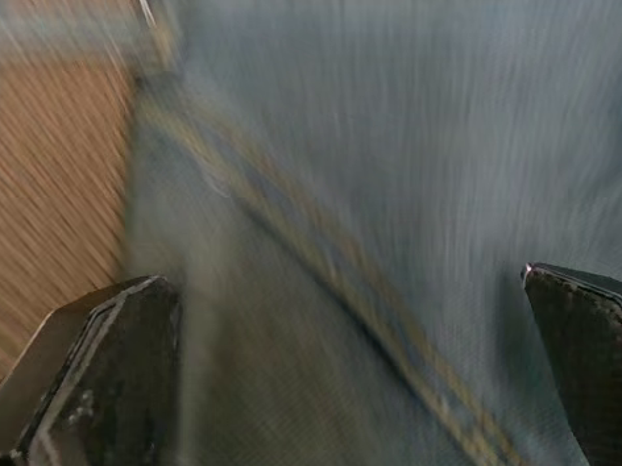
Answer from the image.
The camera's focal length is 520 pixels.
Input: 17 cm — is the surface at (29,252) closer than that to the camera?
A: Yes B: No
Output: A
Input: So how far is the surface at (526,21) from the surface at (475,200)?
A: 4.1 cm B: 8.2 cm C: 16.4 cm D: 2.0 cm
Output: A
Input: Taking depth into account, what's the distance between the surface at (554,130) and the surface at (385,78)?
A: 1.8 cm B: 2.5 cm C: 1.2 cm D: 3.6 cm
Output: D
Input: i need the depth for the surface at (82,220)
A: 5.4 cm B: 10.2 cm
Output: B
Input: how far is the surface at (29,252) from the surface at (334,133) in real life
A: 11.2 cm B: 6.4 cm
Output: B
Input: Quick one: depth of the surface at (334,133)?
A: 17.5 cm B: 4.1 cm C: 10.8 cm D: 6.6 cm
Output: C
